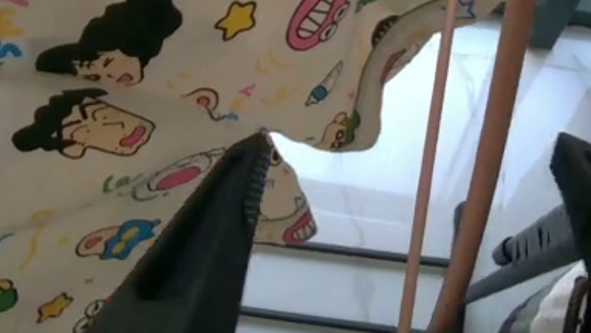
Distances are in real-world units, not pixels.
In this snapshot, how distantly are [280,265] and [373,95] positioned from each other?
67.8 centimetres

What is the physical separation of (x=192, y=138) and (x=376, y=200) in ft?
2.42

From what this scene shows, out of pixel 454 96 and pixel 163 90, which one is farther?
pixel 454 96

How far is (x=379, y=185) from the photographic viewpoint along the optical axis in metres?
1.02

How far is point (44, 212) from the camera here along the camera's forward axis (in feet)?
0.97

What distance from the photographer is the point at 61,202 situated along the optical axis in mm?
292

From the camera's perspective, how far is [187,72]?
0.28 metres

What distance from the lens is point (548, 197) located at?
953mm

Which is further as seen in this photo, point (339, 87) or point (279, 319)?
point (279, 319)

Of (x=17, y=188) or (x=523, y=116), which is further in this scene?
(x=523, y=116)

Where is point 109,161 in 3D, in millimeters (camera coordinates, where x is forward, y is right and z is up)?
(290, -100, 3)

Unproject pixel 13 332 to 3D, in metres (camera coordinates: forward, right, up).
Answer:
(0.361, -0.186, -0.110)

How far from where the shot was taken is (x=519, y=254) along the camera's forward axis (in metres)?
0.47

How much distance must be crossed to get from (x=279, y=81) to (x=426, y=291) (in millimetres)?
751

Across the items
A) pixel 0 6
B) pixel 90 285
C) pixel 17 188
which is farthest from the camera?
pixel 90 285

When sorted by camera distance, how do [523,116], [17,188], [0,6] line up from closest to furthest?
[0,6]
[17,188]
[523,116]

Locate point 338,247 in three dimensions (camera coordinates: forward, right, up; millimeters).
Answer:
(1013, 89, -162)

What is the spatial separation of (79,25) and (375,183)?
0.85m

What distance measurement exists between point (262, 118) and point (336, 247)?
697mm

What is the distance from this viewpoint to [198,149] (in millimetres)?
338

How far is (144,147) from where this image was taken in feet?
0.99

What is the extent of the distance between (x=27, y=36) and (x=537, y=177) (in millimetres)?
963

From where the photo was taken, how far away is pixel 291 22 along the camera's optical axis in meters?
0.29
